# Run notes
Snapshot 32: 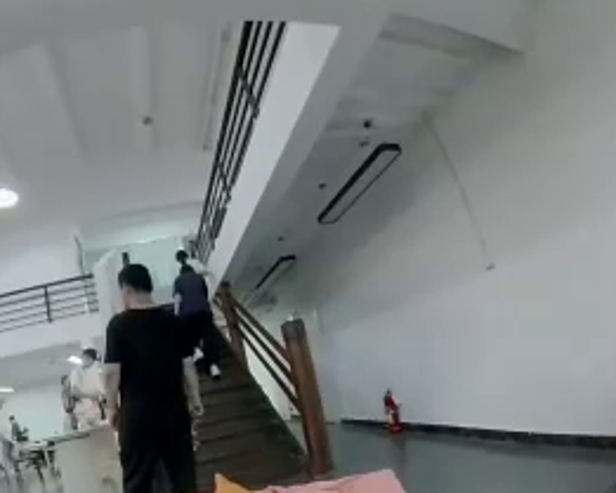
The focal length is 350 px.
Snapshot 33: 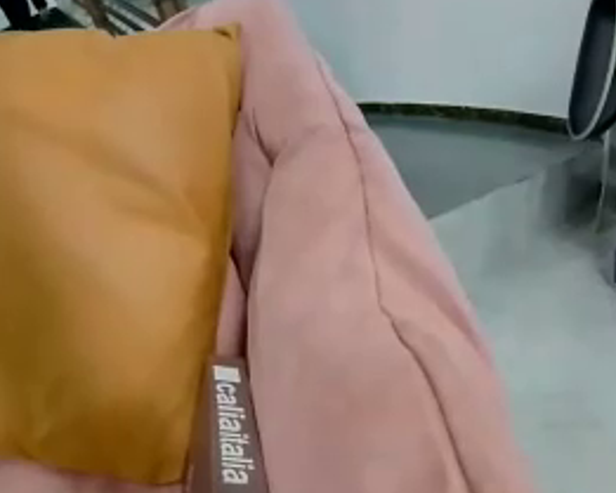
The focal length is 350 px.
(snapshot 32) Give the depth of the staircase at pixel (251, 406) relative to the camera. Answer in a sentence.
The distance from the camera to the staircase at pixel (251, 406) is 3.36 m.
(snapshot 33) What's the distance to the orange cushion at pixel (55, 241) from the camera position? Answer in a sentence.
The orange cushion at pixel (55, 241) appears at a camera distance of 0.26 m.
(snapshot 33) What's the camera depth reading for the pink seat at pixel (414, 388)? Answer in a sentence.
From where the picture was taken, the pink seat at pixel (414, 388) is about 0.14 m away.
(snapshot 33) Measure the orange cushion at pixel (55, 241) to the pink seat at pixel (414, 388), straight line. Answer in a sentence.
The distance from the orange cushion at pixel (55, 241) to the pink seat at pixel (414, 388) is 0.29 m.
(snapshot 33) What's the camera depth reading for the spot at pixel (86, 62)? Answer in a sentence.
The spot at pixel (86, 62) has a depth from the camera of 0.31 m.
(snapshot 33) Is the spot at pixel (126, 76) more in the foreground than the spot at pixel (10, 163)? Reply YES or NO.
NO
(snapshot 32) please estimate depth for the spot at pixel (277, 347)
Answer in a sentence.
Relative to the camera, the spot at pixel (277, 347) sits at a depth of 3.39 m.
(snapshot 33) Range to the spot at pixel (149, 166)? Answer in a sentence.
The spot at pixel (149, 166) has a depth from the camera of 0.30 m.
